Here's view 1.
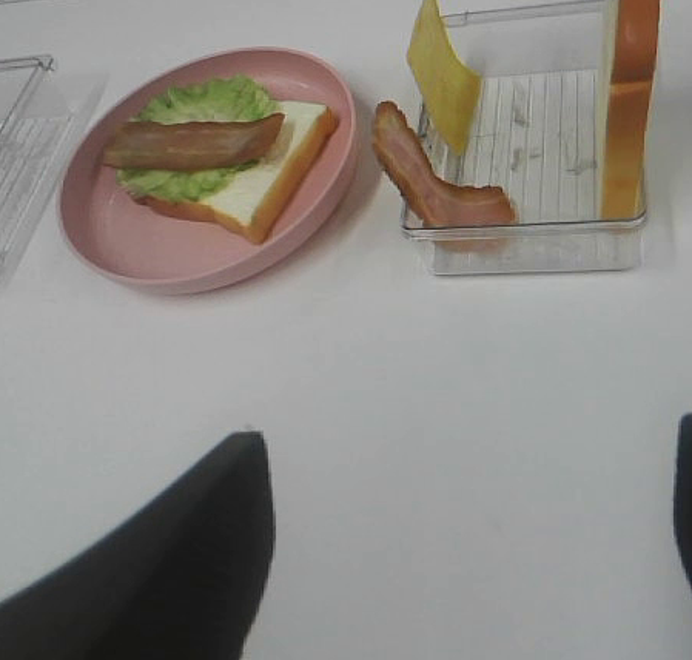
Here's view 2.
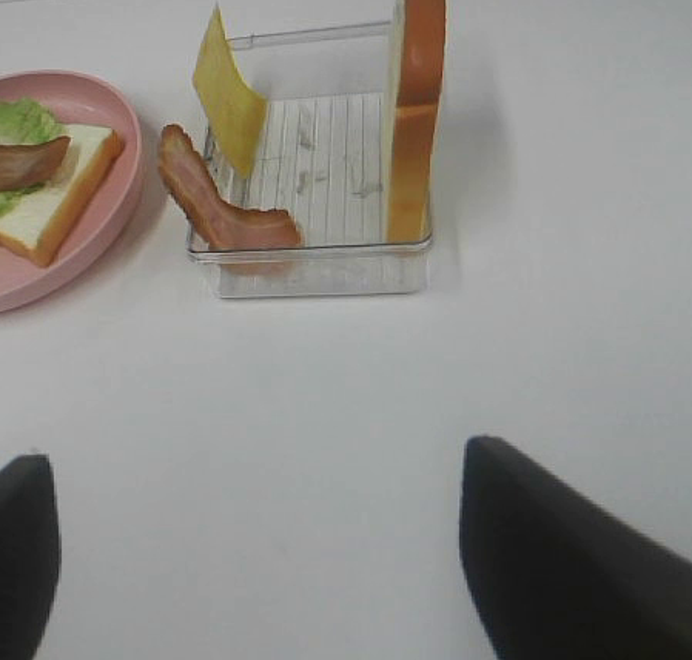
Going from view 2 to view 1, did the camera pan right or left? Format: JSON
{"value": "left"}
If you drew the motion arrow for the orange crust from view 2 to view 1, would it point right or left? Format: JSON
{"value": "right"}
